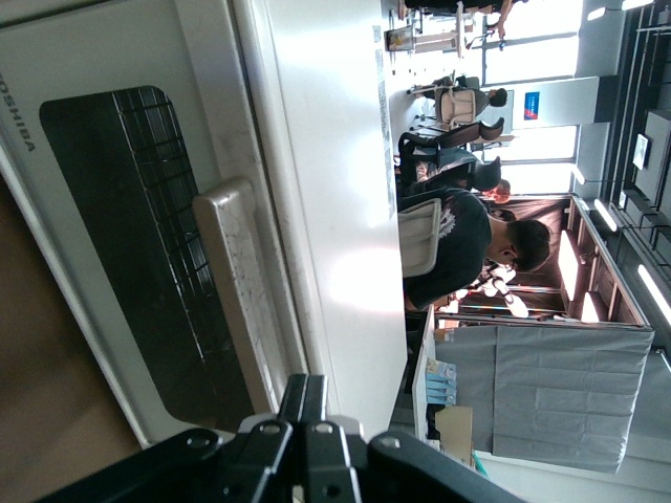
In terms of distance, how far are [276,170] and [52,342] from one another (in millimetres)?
233

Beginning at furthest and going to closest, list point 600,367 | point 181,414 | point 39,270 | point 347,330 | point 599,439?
point 599,439, point 600,367, point 181,414, point 39,270, point 347,330

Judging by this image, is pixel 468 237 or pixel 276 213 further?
pixel 468 237

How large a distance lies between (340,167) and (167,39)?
0.348ft

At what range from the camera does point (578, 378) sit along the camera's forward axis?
2504 mm

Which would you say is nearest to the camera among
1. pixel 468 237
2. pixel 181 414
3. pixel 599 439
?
pixel 181 414

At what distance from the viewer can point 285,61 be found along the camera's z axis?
0.17m

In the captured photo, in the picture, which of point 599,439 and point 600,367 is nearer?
point 600,367

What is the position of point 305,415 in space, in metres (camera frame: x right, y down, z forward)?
(-0.010, 0.049, 0.119)

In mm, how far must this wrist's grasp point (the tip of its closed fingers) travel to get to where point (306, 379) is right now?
13

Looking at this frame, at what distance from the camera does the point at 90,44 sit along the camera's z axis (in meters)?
0.17

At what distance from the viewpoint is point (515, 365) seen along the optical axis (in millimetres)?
2611

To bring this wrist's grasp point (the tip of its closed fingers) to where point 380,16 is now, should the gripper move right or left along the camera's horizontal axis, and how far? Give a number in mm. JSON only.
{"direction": "right", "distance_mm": 39}

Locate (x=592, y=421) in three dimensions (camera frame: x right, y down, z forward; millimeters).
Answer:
(1649, 1109, 2611)

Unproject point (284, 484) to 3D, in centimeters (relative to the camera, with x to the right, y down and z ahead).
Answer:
(-1.5, 6.3, 10.8)

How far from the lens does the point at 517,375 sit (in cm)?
263.9

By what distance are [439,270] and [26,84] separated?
5.314 ft

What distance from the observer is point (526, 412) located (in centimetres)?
274.1

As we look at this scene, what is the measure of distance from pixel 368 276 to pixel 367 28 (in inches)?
6.66

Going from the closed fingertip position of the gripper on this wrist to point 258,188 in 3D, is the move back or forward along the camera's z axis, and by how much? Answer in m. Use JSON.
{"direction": "forward", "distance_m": 0.019}

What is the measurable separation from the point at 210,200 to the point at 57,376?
231mm

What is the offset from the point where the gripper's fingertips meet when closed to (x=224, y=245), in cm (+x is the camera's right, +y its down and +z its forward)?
(-3.6, -5.6, 0.7)

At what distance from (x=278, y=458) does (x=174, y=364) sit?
24.6cm

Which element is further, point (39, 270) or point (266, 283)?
point (39, 270)

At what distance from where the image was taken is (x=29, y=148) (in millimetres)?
220

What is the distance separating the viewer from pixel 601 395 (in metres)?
2.51

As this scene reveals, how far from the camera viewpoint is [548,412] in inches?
105.67
